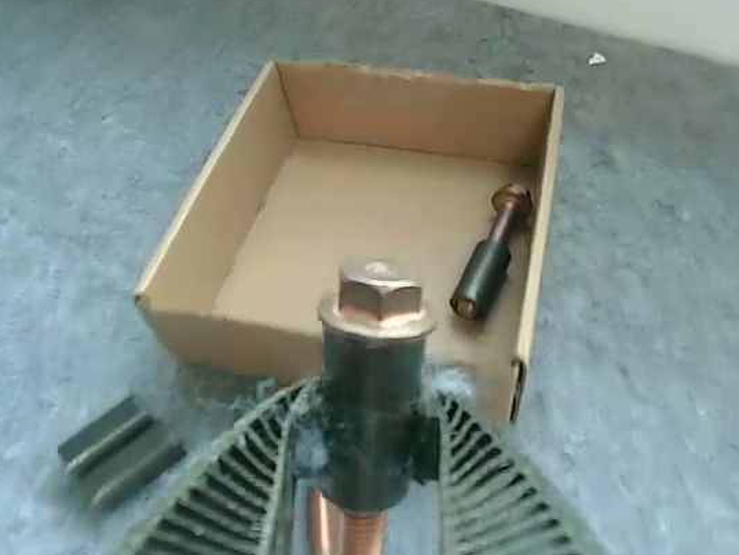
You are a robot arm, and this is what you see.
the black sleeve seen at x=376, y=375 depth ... 10.5 cm.
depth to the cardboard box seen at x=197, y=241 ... 27.7 cm.
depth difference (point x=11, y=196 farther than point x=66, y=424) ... 9.1 cm.
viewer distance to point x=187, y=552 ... 8.2 cm.
